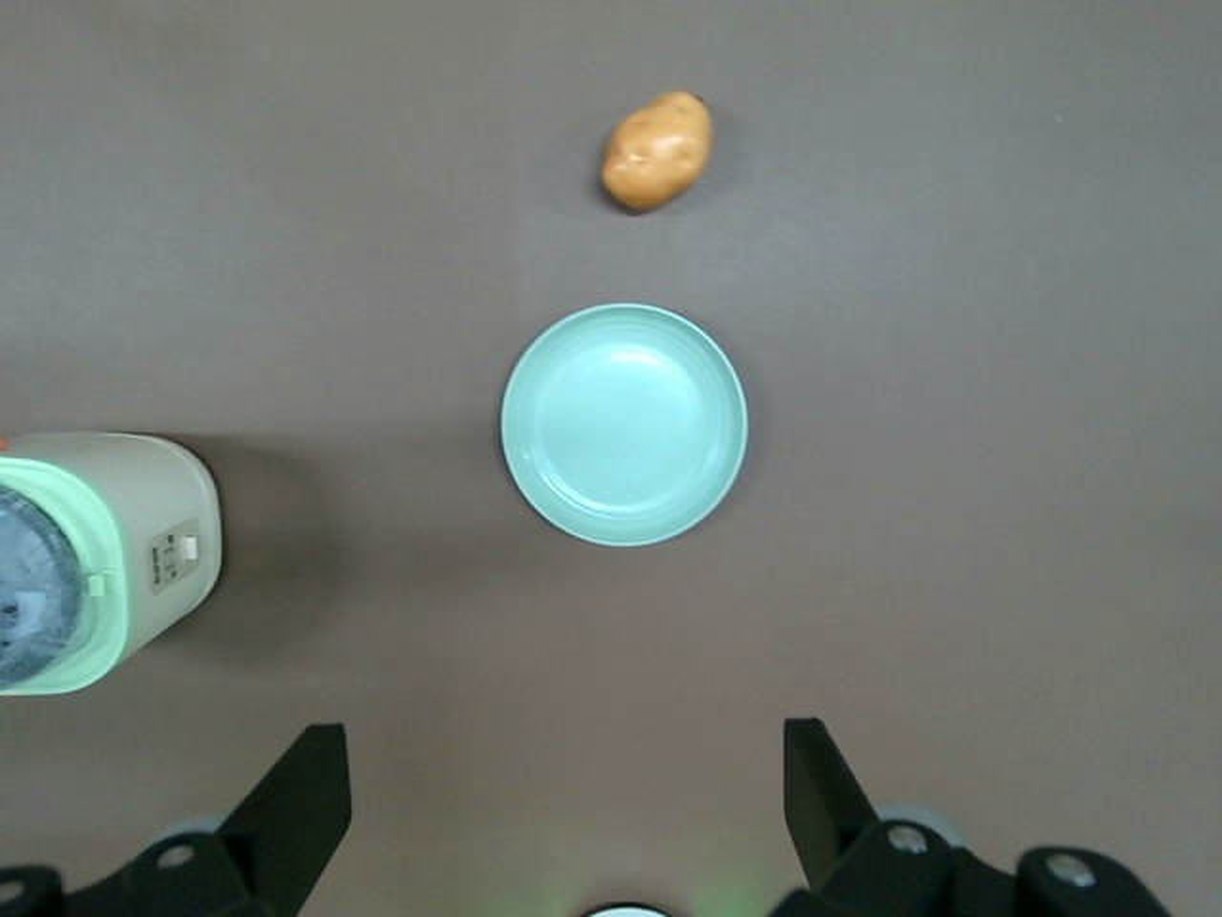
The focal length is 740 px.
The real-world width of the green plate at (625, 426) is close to 20 centimeters.
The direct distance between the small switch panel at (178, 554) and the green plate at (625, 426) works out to 36 centimeters.
